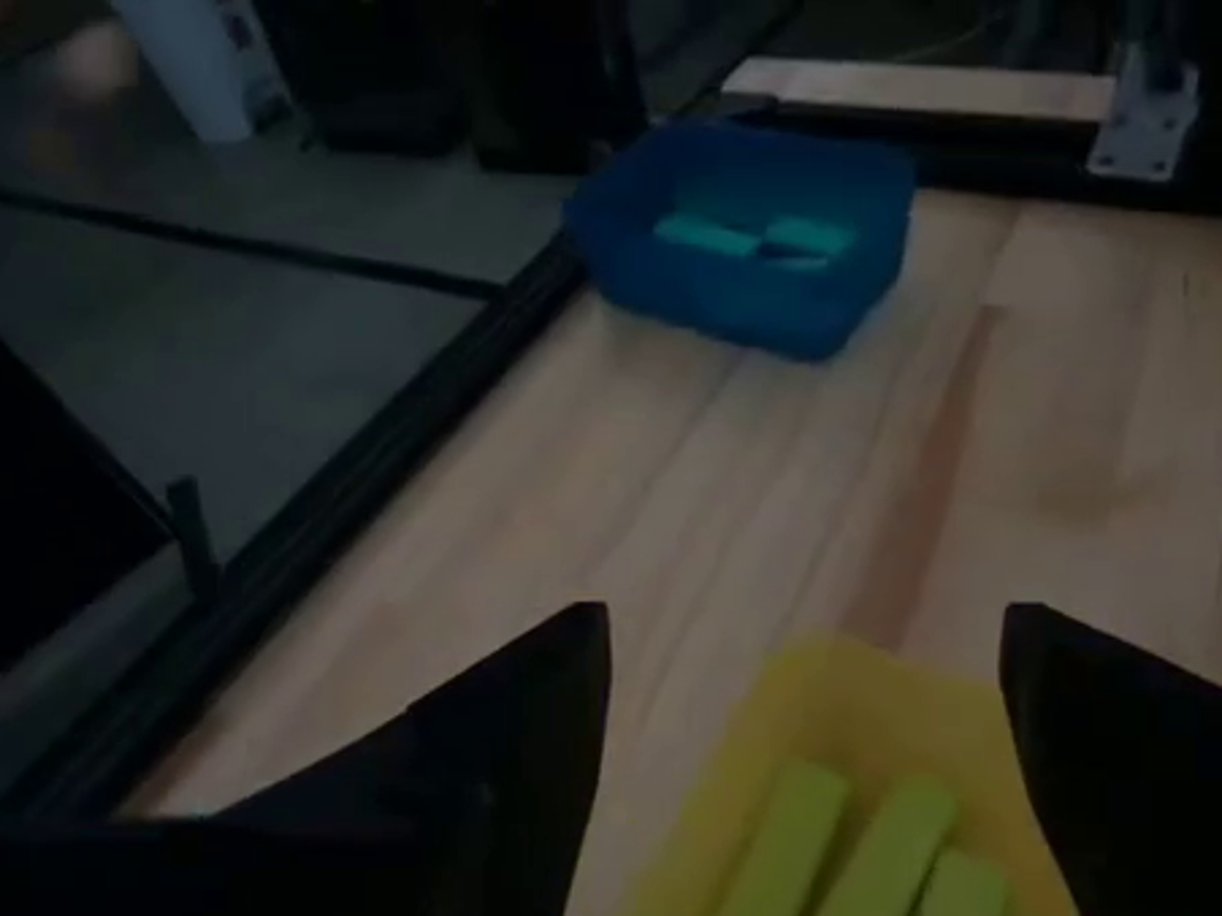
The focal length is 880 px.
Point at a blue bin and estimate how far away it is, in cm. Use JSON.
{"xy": [743, 177], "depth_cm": 56.0}
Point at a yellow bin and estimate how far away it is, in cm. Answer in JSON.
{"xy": [846, 708], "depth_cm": 30.8}
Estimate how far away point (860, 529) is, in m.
0.407
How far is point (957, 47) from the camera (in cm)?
263.9
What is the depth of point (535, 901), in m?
0.079
